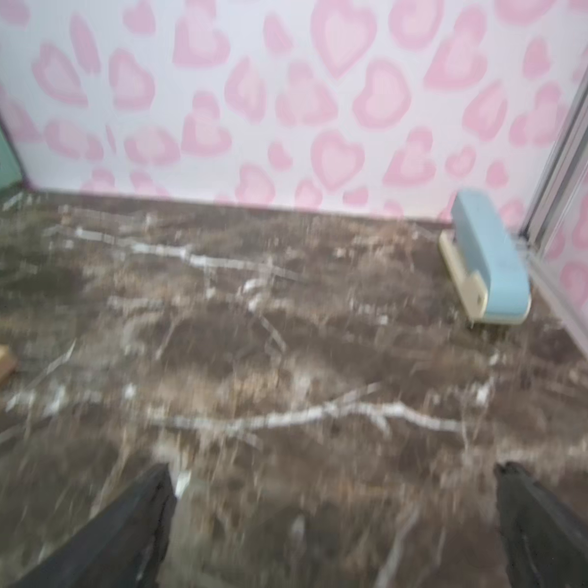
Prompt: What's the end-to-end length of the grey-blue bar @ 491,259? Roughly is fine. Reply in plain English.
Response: Tip to tip, the grey-blue bar @ 491,259 measures about 6 in.

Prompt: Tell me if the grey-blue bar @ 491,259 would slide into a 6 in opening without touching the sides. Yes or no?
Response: Yes

